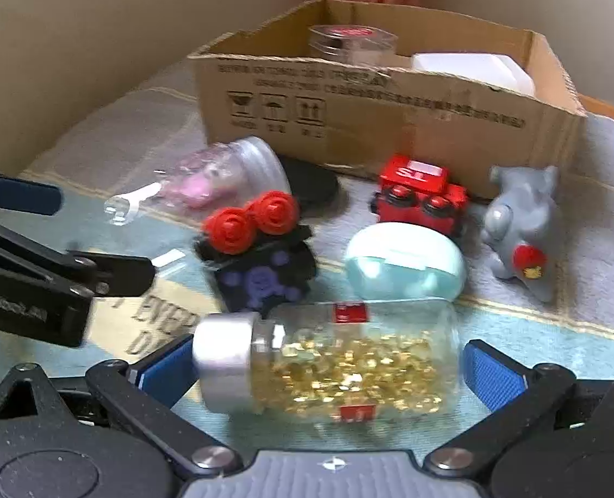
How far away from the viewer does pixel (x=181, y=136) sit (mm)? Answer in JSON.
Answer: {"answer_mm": 316}
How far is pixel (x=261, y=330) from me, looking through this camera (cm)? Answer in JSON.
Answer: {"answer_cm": 13.8}
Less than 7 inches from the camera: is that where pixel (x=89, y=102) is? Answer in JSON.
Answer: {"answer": false}
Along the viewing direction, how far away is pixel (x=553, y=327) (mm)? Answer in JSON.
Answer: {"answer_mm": 176}
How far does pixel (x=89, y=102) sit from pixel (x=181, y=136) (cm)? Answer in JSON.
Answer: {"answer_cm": 21.1}
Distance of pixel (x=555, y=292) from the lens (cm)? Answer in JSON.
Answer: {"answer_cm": 19.1}
